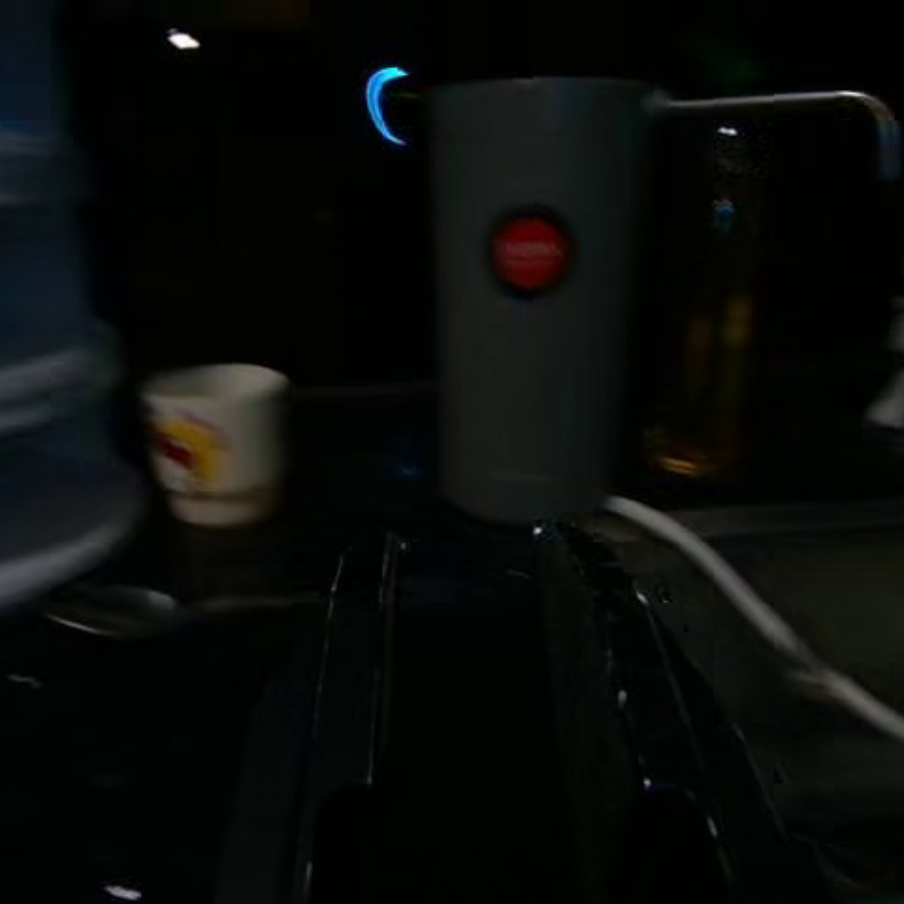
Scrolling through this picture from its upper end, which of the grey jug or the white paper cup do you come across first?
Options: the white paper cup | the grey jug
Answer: the grey jug
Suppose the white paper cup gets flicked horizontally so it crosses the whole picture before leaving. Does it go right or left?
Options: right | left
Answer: right
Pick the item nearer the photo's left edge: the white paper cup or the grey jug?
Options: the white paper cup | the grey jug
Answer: the white paper cup
